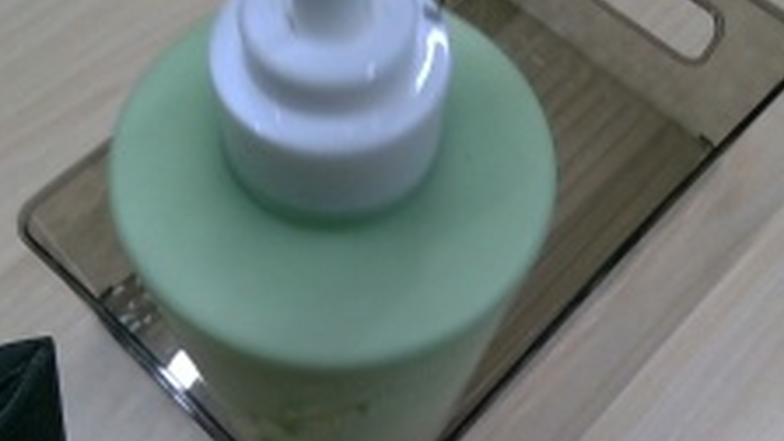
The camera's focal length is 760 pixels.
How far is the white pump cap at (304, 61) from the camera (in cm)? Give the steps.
True size ~ 3.4 cm
Opposite edges: (211, 61), (449, 61)
Apparent size = 449 - 211 = 238 px
Depth = focal length * true size / apparent size = 760 * 3.4 / 238 = 10.9 cm
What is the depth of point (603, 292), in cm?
32.9
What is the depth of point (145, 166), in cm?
12.8
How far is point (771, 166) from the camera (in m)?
0.355
